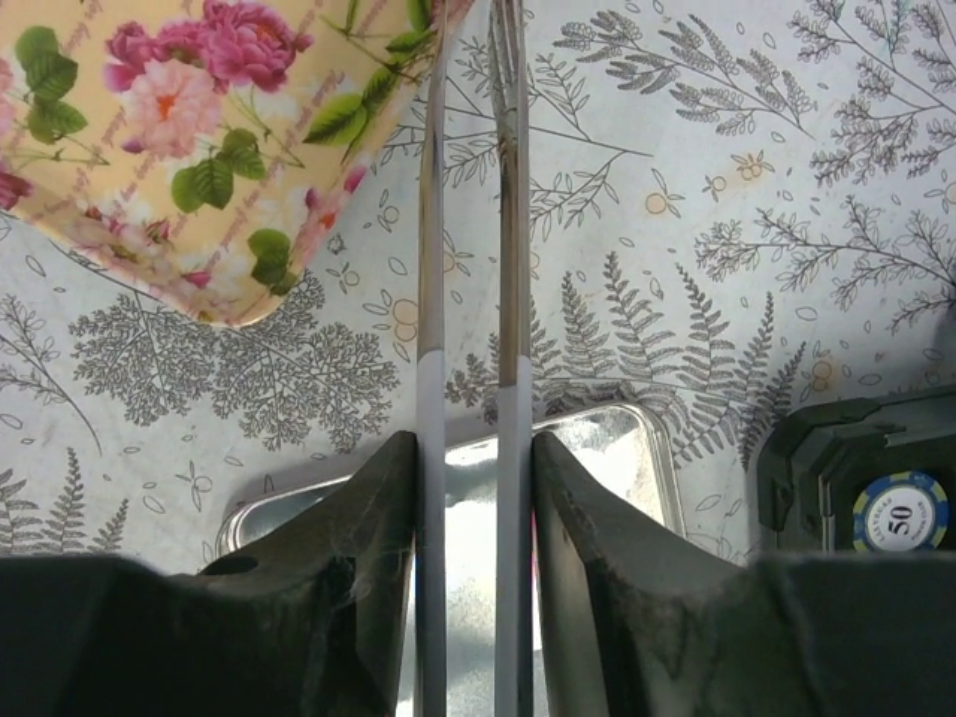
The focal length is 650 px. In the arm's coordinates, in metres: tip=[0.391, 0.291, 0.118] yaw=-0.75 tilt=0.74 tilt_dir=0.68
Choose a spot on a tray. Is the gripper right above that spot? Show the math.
Tray: pixel (136, 135)
Where the gripper would land: (440, 370)
Error right in the image ≈ -0.106 m
Error up in the image ≈ 0.087 m
Image right, in the arm's axes = (cos(yaw), sin(yaw)) = (cos(-0.75), sin(-0.75)) = (0.732, -0.682)
Image up, in the arm's axes = (-sin(yaw), cos(yaw)) = (0.682, 0.732)
Move = error right × image right + error up × image up = -0.106 × (0.732, -0.682) + 0.087 × (0.682, 0.732) = (-0.018, 0.136) m
Goal = tip + move = (0.391, 0.291) + (-0.018, 0.136) = (0.373, 0.427) m
Distance to move = √((-0.018)² + 0.136²) = 0.137 m
Lined up (within 0.02 m)? 0.137 ≥ 0.02, so no
